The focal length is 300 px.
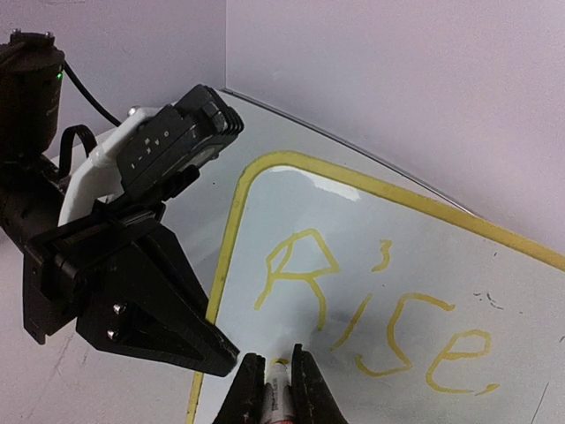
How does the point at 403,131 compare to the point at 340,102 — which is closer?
the point at 403,131

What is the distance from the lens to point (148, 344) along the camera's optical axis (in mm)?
139

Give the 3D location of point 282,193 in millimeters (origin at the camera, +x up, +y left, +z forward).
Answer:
(8, -3, 121)

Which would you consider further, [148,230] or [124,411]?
[124,411]

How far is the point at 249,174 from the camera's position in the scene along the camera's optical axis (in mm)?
123

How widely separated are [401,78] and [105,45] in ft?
1.690

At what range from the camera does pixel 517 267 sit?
0.092 metres

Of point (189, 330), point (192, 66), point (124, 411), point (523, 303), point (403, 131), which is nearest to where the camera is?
point (523, 303)

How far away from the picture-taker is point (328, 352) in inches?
4.93

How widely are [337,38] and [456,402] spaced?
20.83 inches

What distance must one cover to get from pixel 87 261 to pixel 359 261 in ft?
0.366

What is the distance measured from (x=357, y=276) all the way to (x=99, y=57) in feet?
1.850

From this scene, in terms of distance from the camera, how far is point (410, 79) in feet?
1.367

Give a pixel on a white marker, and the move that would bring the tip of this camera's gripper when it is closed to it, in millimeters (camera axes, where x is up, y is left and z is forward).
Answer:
(277,393), offset (1, 2, -19)

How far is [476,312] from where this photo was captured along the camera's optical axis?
10.1cm

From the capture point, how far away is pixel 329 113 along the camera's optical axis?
22.08 inches

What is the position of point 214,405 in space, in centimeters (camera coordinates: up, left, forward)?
(-11.6, 3.7, 15.6)

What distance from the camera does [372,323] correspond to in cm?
11.7
